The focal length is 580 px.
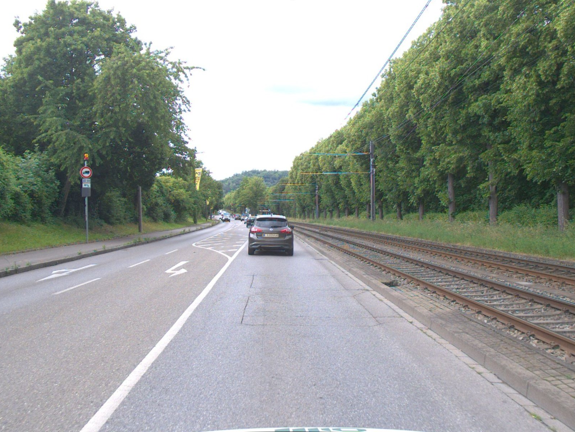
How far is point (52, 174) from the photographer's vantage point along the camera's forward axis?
3323cm

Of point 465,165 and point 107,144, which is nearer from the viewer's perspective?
point 107,144

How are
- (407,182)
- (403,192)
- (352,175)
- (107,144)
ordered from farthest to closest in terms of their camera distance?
(352,175), (403,192), (407,182), (107,144)

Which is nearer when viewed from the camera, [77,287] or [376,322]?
[376,322]

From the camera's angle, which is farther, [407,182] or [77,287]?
[407,182]

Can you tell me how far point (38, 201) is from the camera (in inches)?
1270

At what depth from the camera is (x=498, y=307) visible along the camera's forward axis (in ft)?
35.6

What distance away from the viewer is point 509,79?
27.4 metres

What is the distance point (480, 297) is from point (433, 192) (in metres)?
37.5

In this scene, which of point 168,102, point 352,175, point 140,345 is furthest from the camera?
point 352,175

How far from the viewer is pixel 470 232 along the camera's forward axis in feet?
97.9

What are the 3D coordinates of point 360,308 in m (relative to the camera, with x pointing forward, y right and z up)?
(9.69, 1.22, -1.46)

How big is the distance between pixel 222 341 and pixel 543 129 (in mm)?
23878

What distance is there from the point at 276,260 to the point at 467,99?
19232 millimetres

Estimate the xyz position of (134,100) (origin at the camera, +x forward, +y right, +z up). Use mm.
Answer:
(33113, -8701, 6246)

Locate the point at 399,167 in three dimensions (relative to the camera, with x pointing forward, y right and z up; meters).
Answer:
(54.48, 10.51, 4.36)

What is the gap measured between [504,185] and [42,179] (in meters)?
26.7

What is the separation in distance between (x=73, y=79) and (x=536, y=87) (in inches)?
1055

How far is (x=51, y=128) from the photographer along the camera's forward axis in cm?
3311

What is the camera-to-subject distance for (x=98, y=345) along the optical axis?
6828 mm

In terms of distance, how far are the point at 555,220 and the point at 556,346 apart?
75.1 ft

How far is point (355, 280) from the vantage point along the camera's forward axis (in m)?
13.8

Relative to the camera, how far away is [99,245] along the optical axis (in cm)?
3043
